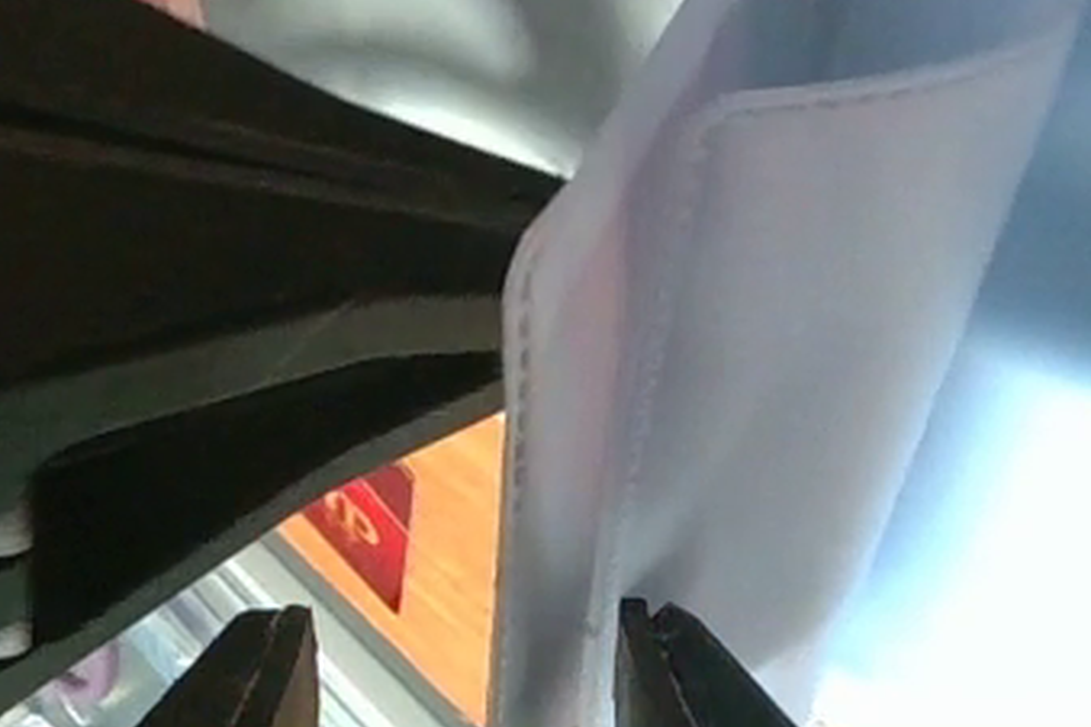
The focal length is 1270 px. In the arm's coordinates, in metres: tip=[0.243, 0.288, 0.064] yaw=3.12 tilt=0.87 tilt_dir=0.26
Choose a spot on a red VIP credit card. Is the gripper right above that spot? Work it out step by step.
Red VIP credit card: pixel (362, 516)
Where the gripper would land: (859, 366)
Error right in the image ~ -0.096 m
Error up in the image ~ -0.116 m
Image right, in the arm's axes = (cos(yaw), sin(yaw)) = (cos(3.12), sin(3.12)) = (-1.000, 0.022)
Image up, in the arm's axes = (-sin(yaw), cos(yaw)) = (-0.022, -1.000)
Move = error right * image right + error up * image up = -0.096 * (-1.000, 0.022) + (-0.116) * (-0.022, -1.000) = (0.099, 0.114) m
New position = tip + move = (0.243, 0.288) + (0.099, 0.114) = (0.342, 0.402) m
Length of the move = sqrt(0.099**2 + 0.114**2) = 0.151 m
Lined up (within 0.02 m)? 0.151 >= 0.02, so no
